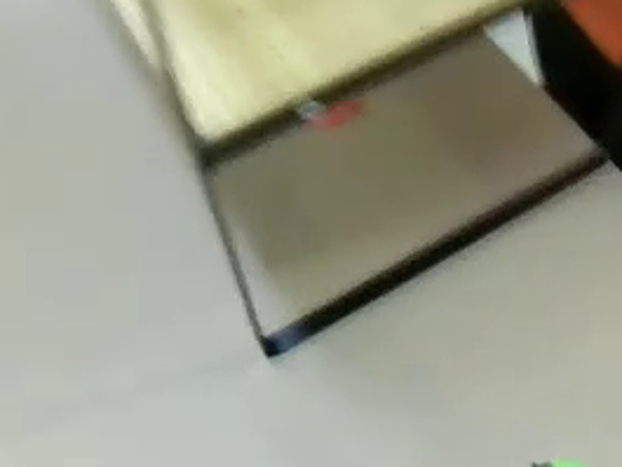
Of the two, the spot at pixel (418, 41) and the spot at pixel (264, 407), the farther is the spot at pixel (264, 407).
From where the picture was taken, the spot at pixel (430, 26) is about 27.0cm away.
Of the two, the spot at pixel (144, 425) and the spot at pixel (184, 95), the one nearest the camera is the spot at pixel (184, 95).
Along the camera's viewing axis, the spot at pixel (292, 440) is 36.7cm out.
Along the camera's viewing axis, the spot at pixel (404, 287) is 40.0cm out.
